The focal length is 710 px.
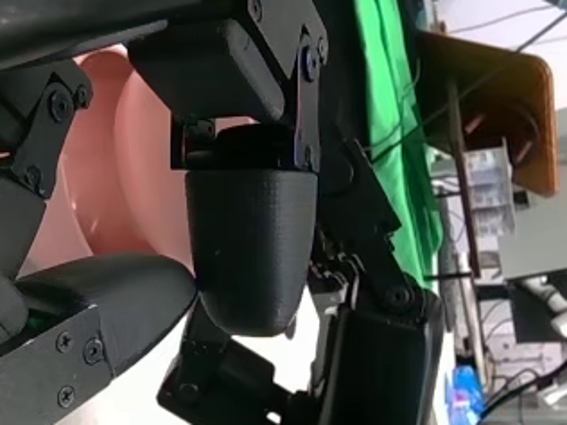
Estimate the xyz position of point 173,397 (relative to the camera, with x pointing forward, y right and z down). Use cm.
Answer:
(26.9, -4.2, 7.0)

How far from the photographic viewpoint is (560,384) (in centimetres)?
283.2

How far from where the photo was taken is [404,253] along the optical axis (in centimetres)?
109.4

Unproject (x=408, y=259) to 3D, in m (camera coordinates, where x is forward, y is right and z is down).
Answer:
(1.098, 0.186, 0.069)

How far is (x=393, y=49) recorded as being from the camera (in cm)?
108.3

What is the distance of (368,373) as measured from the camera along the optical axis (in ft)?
0.875

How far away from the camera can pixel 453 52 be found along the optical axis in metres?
1.225

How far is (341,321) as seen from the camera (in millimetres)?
274

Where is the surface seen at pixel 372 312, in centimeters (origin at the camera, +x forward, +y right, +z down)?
(27.1, 3.3, 3.7)

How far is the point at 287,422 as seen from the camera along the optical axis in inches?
10.96

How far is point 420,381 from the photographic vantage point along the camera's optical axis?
26.7cm

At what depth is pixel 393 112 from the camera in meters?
1.029
